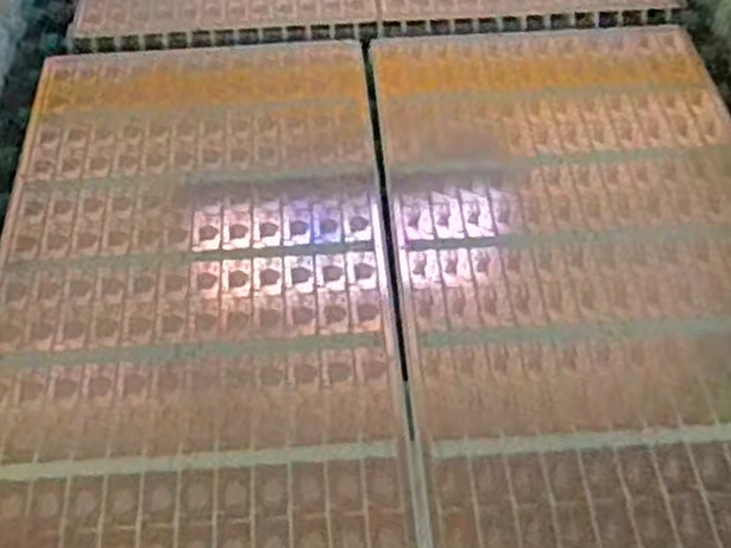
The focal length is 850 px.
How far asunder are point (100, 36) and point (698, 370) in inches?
24.36

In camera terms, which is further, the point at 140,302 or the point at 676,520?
the point at 140,302

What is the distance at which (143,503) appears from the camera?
54.2 centimetres

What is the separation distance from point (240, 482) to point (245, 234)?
0.205m

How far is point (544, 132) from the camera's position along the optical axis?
744mm

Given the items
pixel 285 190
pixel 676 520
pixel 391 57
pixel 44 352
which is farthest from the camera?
pixel 391 57

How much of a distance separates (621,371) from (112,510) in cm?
35.4

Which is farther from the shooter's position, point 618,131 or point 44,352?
point 618,131

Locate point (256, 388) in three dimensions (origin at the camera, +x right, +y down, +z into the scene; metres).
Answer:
(-0.077, 0.079, 0.592)

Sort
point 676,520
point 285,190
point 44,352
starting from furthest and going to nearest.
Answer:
point 285,190 > point 44,352 > point 676,520

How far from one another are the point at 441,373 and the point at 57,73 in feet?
1.524

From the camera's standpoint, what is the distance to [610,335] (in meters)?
0.622

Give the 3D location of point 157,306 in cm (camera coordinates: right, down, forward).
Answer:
(-15.5, 2.4, 62.8)

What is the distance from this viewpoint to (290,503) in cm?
54.6

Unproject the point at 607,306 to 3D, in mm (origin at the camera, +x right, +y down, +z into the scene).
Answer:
(177, 23, 636)

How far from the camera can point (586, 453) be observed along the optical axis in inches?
22.20

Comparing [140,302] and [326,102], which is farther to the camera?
[326,102]

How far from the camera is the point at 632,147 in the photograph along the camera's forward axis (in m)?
0.734

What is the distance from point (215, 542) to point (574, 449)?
0.780ft

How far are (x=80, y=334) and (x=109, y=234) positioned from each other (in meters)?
0.093

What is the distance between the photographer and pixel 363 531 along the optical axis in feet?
1.754

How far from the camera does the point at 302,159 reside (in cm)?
72.2

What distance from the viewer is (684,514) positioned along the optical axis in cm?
54.2
